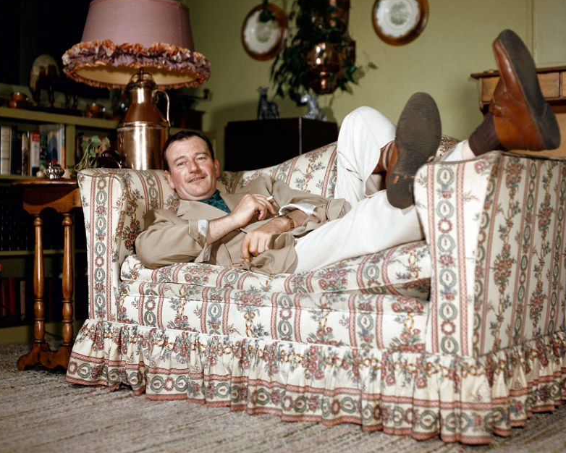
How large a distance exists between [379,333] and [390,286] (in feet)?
0.41

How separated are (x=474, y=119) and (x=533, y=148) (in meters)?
2.09

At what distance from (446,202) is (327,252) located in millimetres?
519

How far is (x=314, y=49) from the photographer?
14.1 feet

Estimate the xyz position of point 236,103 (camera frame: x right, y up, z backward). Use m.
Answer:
(-0.31, 0.81, -4.86)

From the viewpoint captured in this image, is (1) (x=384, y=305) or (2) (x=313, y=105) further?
(2) (x=313, y=105)

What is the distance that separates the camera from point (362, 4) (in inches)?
169

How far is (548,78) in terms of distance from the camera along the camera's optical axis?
323 centimetres

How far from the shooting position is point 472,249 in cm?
180

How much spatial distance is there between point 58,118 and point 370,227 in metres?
2.40

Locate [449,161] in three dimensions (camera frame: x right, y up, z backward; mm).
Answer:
(439, 173, -1938)

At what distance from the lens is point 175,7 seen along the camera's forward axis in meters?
3.14

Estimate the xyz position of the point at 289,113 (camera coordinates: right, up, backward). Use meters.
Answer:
(0.04, 0.71, -4.66)

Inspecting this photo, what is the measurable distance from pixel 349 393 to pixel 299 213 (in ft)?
2.29

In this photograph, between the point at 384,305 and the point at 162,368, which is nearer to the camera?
the point at 384,305

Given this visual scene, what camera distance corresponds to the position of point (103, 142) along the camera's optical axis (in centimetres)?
316

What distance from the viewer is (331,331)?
2.04 metres

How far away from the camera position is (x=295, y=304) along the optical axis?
212 centimetres

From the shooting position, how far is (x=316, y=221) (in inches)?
97.1

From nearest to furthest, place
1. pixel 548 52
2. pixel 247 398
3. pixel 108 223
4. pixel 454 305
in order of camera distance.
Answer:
pixel 454 305 → pixel 247 398 → pixel 108 223 → pixel 548 52

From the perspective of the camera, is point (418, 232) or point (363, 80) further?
point (363, 80)

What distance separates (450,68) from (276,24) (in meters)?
1.23

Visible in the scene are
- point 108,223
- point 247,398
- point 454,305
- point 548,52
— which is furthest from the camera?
point 548,52
